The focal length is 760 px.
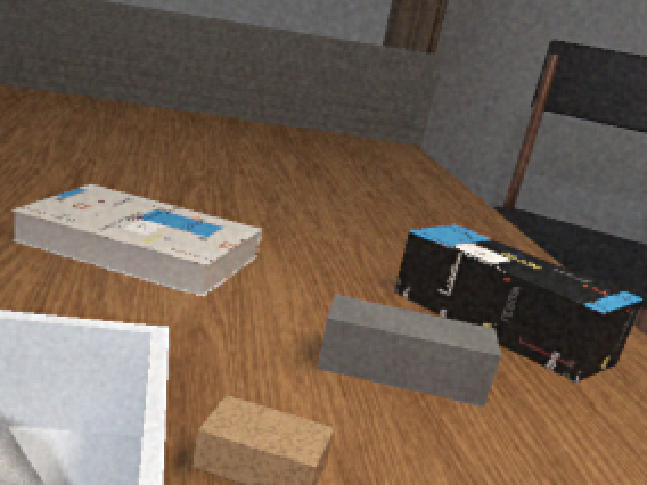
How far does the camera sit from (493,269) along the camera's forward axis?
2.337 ft

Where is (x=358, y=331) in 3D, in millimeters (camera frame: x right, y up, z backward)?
(26, -69, -583)

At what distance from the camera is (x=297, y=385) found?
56.3 centimetres

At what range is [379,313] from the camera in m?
0.612

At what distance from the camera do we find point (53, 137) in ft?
3.827

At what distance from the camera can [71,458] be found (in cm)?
41.9

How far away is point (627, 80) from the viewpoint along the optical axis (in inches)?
71.45

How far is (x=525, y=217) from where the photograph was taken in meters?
1.906

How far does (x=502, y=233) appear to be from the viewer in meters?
1.104

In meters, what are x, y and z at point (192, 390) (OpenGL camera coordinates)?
(-0.093, -0.105, -0.526)

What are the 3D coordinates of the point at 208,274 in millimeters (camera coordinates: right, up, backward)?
(-106, -30, -694)

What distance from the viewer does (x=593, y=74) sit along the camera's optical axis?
1.843 metres
